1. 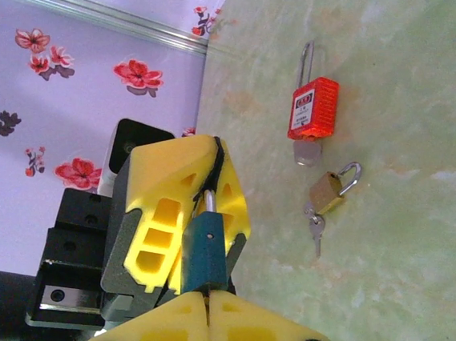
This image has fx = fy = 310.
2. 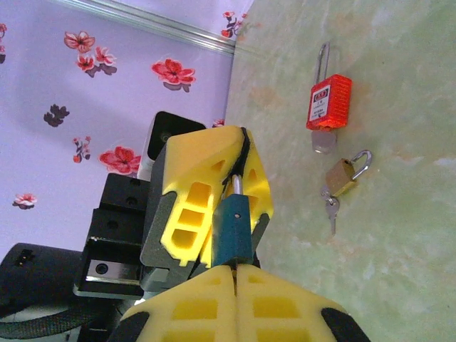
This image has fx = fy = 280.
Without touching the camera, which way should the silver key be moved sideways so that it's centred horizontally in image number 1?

left

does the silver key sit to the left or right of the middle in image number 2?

right

